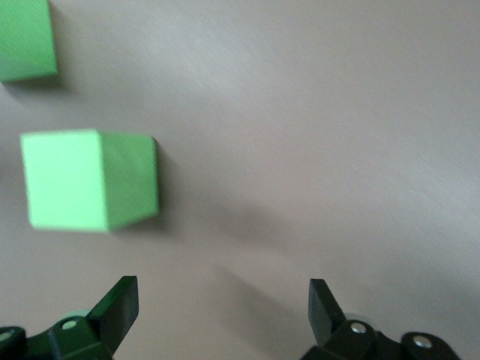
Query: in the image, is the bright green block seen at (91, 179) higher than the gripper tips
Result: yes
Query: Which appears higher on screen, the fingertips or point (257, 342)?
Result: the fingertips
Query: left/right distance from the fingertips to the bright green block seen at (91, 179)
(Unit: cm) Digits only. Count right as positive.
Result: -8.1
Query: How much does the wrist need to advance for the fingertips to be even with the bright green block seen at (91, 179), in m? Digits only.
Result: 0.016
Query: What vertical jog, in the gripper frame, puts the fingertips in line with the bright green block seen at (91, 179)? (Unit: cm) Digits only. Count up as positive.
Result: 6.3
